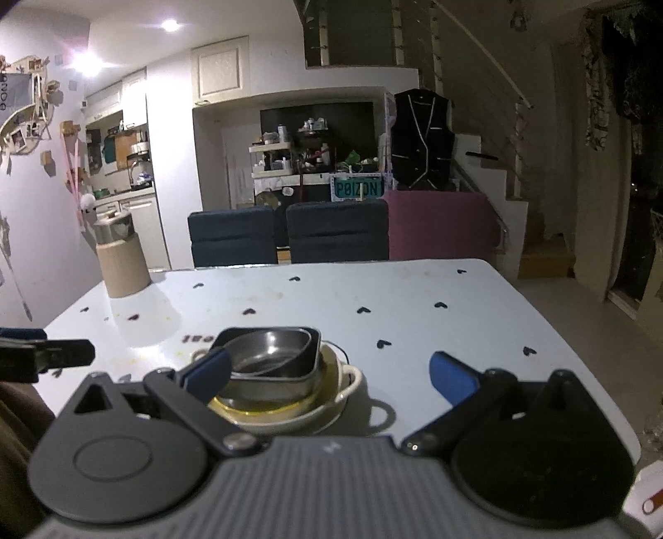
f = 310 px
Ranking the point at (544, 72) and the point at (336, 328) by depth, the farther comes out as the point at (544, 72).
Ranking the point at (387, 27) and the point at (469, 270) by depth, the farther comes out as the point at (387, 27).
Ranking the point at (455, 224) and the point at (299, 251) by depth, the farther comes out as the point at (455, 224).
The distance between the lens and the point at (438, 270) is 838 mm.
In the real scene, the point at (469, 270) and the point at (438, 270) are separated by 94 mm, point to point.
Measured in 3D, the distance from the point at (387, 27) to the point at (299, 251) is 1883 mm.
